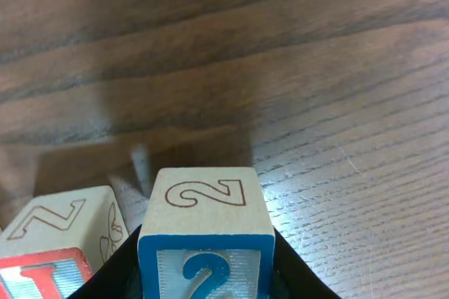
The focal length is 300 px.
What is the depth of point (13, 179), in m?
0.10
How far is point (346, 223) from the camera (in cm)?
11.5
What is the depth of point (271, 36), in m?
0.09
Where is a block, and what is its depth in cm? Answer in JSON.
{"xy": [205, 243], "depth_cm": 6.7}
